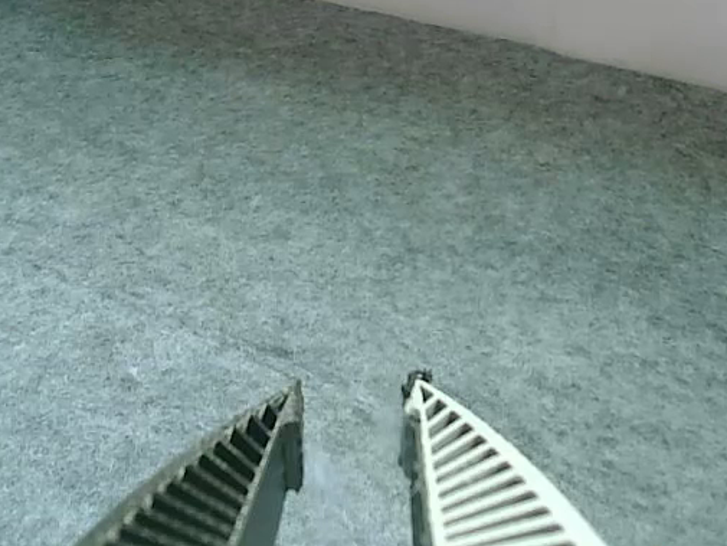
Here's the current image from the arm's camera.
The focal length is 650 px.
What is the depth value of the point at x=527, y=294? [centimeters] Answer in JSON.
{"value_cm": 28.6}
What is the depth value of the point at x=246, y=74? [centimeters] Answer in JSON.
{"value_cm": 40.7}
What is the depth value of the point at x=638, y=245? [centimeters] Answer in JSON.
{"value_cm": 31.3}
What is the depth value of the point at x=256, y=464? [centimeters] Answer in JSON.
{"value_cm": 11.3}
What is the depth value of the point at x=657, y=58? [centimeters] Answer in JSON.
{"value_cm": 42.2}
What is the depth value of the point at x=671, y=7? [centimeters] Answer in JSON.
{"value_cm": 40.2}
